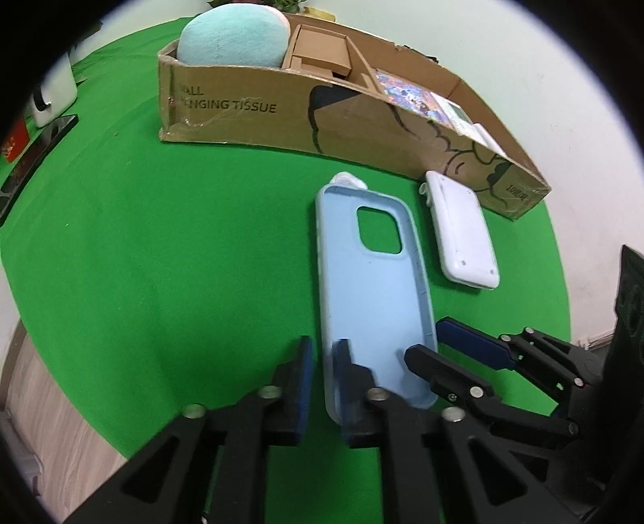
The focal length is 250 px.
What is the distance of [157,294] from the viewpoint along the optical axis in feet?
0.389

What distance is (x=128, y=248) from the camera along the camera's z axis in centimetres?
12.1

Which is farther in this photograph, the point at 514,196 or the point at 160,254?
the point at 514,196

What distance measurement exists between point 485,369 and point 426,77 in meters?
0.507

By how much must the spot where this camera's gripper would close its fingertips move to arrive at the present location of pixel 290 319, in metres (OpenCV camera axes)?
(-0.019, -0.010, 0.006)

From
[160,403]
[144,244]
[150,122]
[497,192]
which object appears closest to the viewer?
[160,403]

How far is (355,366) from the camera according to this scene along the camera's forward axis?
0.321 ft

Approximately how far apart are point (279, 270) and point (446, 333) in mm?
115

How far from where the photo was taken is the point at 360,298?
0.152 m

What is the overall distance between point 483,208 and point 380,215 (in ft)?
0.558

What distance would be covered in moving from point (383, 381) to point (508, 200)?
26.4 centimetres

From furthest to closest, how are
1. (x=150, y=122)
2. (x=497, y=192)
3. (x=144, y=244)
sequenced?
(x=497, y=192) → (x=150, y=122) → (x=144, y=244)

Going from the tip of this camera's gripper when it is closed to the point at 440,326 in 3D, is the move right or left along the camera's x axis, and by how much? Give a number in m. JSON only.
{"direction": "right", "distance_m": 0.078}

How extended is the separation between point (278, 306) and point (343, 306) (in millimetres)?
39

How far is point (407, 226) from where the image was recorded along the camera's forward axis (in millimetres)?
180

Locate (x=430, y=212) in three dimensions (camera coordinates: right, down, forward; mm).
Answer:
(96, -57, 205)

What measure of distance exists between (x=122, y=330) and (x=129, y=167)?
0.130m

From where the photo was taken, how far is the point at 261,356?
0.125 meters

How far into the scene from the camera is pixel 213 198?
0.150 meters

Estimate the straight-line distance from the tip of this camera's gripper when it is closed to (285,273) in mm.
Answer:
45

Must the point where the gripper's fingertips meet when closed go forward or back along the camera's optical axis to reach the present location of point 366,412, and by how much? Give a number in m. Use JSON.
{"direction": "back", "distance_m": 0.060}

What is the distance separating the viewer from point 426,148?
0.174 m

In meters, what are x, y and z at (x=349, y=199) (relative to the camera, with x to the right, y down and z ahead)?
(0.018, -0.055, 0.174)

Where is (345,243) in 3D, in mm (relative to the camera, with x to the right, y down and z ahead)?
(14, -21, 164)

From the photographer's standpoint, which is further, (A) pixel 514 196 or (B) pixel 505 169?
(A) pixel 514 196

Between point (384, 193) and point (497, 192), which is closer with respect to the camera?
point (384, 193)

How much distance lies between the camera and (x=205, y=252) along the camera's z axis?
0.136 metres
